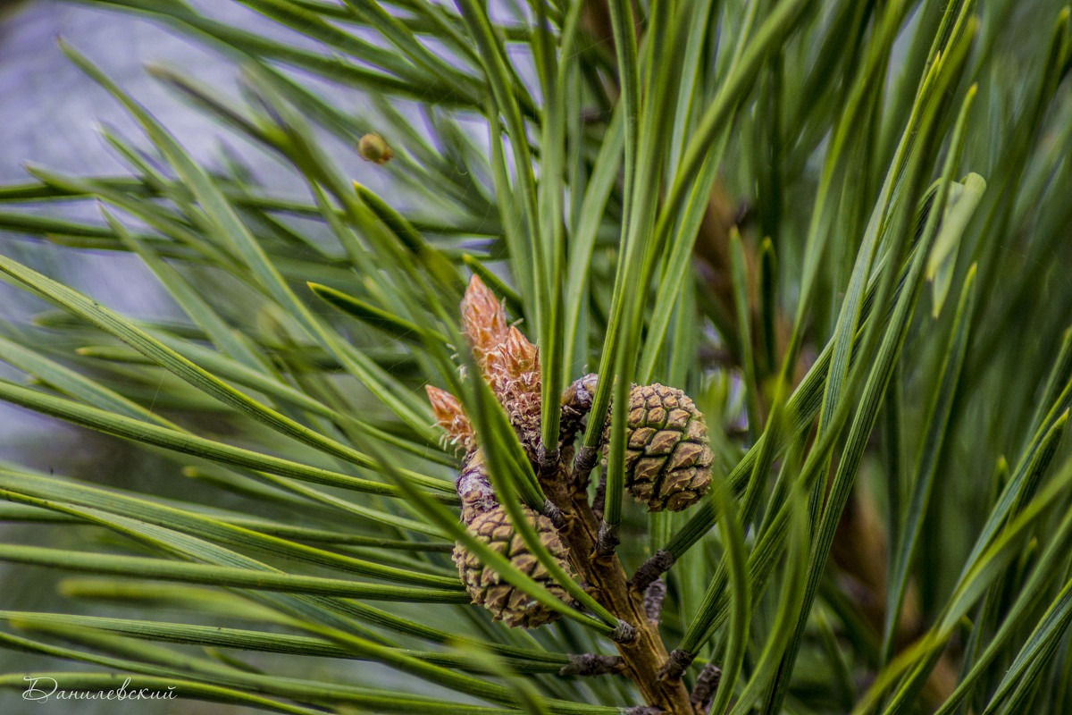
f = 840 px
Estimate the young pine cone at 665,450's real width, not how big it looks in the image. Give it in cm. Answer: 0.9 cm
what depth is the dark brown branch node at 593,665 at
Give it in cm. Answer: 7.4 cm
